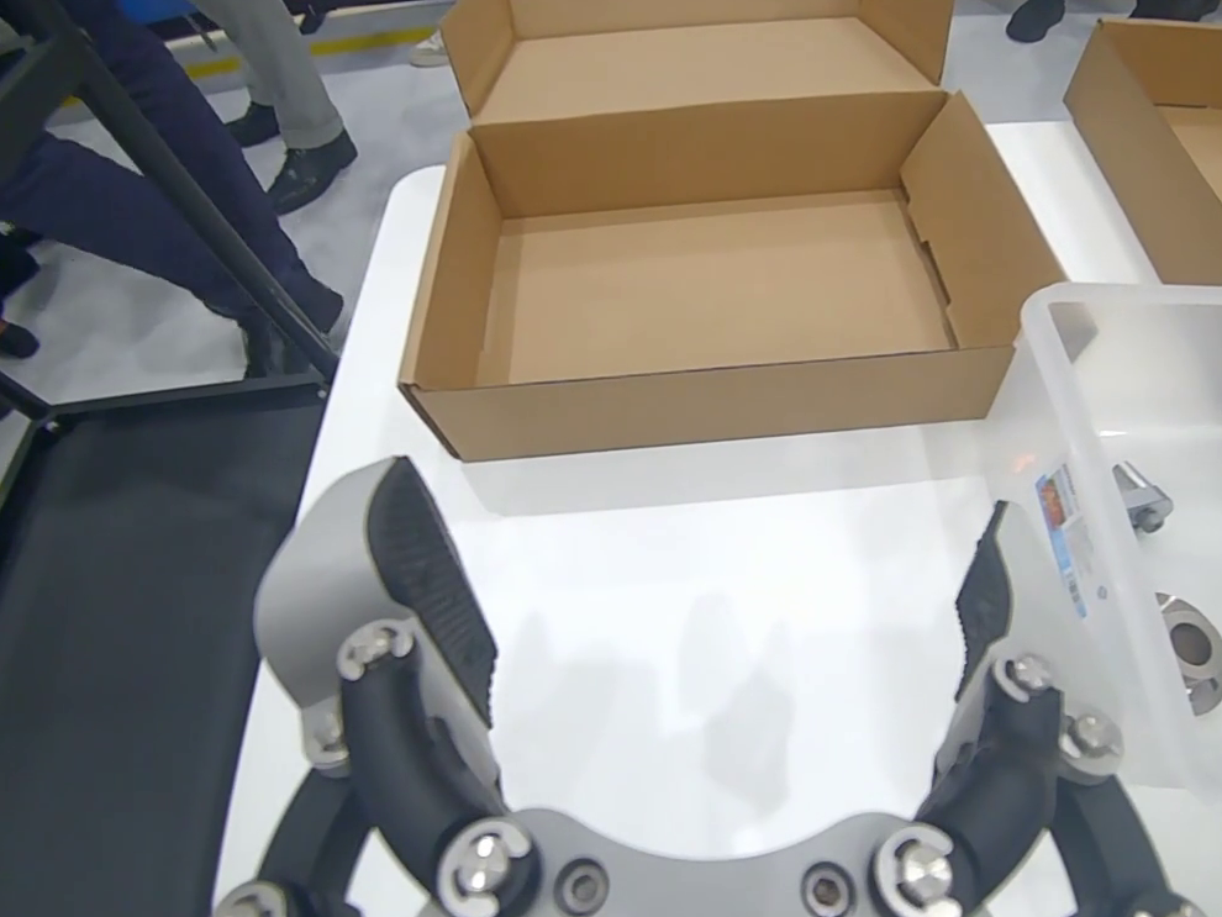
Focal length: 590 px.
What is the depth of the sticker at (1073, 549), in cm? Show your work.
True span ≈ 5.1 cm
Endpoints: (1050, 474), (1088, 597)
Apparent span = √((1088 - 1050)² + (597 - 474)²) = 129 px
Distance = focal length × true span / apparent span = 590 × 5.1 / 129 = 23.3 cm
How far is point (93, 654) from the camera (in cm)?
42.4
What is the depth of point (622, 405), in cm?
28.1
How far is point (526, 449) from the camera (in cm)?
31.0
